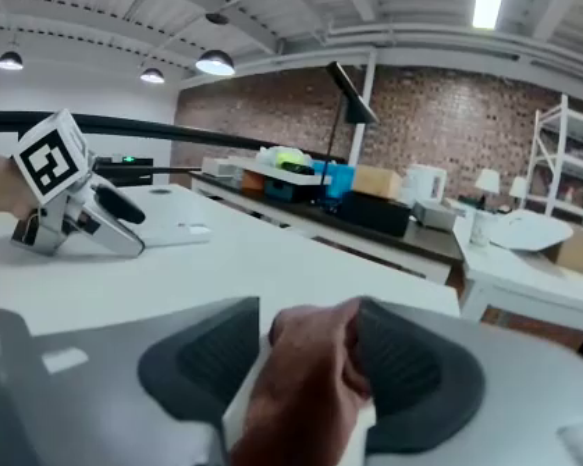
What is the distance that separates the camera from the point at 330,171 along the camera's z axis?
0.882 meters

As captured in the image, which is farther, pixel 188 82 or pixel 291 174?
pixel 188 82

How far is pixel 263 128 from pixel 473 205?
343.2cm

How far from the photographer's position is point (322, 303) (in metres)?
0.233

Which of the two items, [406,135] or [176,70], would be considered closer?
[406,135]

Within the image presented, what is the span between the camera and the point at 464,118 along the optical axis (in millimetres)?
1749

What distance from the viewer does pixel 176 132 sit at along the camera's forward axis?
0.936m

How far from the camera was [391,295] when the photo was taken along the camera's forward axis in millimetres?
258

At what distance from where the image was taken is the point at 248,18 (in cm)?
219.3

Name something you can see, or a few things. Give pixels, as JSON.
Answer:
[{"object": "cloth", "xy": [297, 424]}]

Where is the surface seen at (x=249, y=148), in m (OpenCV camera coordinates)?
(-0.306, -0.599, 1.402)

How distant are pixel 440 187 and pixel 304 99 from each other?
2.870 meters

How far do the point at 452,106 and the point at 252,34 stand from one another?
3.130m

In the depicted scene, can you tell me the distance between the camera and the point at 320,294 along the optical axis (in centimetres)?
25.0

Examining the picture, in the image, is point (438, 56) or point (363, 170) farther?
point (438, 56)

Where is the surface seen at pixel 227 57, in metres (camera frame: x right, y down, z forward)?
(-0.886, -2.247, 2.113)

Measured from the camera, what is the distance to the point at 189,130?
38.73 inches

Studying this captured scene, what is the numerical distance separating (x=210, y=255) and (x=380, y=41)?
3.302 meters
